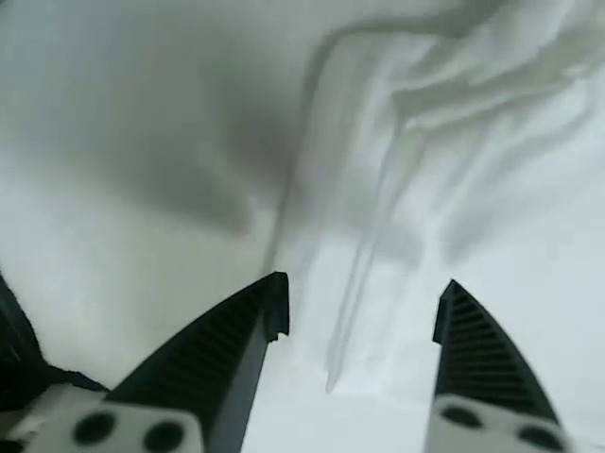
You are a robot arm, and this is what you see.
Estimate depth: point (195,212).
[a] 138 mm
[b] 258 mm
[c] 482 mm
[a] 138 mm
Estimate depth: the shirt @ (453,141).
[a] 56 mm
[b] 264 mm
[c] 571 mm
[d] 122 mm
[d] 122 mm
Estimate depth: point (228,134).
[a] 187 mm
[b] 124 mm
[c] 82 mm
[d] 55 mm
[b] 124 mm
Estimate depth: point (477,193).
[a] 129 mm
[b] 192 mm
[a] 129 mm
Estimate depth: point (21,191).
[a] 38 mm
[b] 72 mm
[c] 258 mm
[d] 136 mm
[d] 136 mm
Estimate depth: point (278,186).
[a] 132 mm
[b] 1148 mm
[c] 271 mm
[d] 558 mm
[a] 132 mm
